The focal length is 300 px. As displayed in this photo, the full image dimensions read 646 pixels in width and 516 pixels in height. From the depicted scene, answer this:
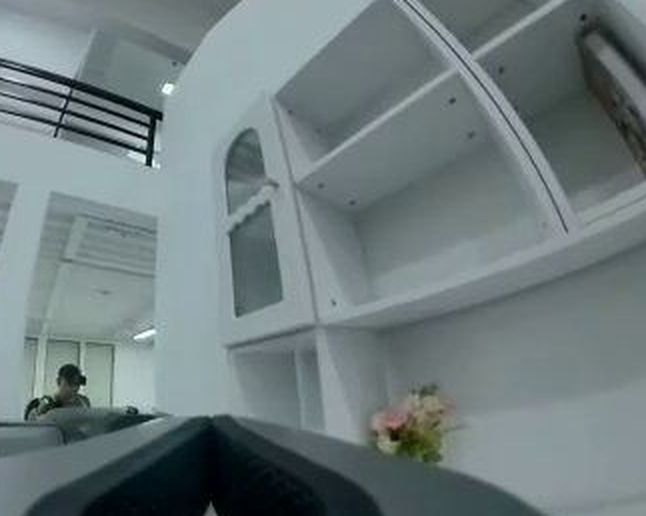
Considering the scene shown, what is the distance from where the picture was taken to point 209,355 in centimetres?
119.6

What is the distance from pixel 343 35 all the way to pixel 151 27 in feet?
11.911

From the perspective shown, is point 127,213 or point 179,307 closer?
point 179,307

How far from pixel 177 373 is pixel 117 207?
1.219m

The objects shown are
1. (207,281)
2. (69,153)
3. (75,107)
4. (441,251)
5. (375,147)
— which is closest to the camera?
(375,147)

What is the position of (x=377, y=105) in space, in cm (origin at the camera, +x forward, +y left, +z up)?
(88.3, -17.8, 44.3)

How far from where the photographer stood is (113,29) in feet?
8.106

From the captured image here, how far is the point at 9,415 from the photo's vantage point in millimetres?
818

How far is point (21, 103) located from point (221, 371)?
104.91 inches

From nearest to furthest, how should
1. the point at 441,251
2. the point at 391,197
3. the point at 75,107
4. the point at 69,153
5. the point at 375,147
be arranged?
the point at 375,147, the point at 441,251, the point at 391,197, the point at 69,153, the point at 75,107

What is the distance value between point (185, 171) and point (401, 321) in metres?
1.651

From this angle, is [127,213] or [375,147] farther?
[127,213]

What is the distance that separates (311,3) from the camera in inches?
47.06

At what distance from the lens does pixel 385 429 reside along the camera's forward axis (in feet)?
1.802

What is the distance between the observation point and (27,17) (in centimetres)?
174.9

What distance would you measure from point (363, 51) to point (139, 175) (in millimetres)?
1873

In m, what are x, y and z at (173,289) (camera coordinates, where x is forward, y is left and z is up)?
(1.540, 0.827, -0.177)

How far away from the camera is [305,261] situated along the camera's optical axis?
0.616m

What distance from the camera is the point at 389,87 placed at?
859 millimetres

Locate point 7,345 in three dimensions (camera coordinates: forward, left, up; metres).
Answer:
(0.922, 1.540, -0.459)

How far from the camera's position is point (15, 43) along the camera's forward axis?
1595 mm

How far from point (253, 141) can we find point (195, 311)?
0.882 metres

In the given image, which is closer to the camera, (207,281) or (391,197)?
(391,197)
